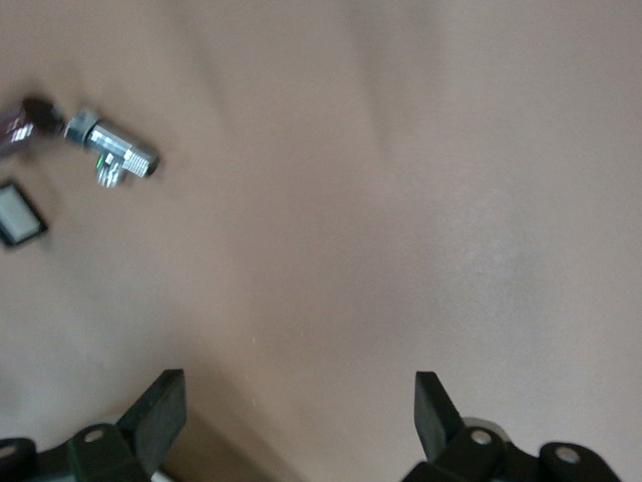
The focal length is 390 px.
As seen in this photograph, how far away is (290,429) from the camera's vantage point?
0.40 metres

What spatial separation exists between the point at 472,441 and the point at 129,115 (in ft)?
0.93

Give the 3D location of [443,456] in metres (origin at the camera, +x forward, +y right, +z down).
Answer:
(0.096, 0.030, 0.053)

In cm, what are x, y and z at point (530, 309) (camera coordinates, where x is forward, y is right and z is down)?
(27.7, 14.7, 4.6)

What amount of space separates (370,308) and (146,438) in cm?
20.7

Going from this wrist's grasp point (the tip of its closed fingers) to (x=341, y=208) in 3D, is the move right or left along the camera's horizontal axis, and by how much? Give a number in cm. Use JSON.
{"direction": "right", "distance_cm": 2.2}

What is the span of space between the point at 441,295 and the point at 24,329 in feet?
1.41

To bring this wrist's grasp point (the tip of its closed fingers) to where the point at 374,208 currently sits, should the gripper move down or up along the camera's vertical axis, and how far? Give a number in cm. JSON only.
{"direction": "up", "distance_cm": 8.7}

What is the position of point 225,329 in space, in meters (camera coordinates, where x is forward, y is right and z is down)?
(0.348, -0.089, 0.076)

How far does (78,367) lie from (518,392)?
441mm

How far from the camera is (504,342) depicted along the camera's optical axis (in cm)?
29.4

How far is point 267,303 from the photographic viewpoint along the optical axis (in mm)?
324

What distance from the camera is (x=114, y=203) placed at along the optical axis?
30.8 cm

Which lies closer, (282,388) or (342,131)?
(342,131)

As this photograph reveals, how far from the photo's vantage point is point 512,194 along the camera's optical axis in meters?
0.24

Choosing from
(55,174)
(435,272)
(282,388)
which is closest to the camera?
(435,272)

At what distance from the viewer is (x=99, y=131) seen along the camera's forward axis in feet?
0.88

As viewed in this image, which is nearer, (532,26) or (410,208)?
(532,26)

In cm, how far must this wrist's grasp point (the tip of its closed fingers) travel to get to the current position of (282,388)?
21.9

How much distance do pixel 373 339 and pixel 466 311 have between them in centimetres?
7.8

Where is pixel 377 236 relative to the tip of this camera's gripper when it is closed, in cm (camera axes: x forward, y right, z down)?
(11.0, 4.8, -6.8)

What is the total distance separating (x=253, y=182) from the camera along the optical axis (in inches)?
10.81

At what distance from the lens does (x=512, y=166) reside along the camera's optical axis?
0.23m

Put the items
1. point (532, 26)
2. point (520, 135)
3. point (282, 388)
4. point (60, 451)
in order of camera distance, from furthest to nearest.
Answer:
point (282, 388) → point (520, 135) → point (532, 26) → point (60, 451)

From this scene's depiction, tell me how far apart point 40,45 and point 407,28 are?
9.53 inches

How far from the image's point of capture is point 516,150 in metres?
0.23

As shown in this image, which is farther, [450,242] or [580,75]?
[450,242]
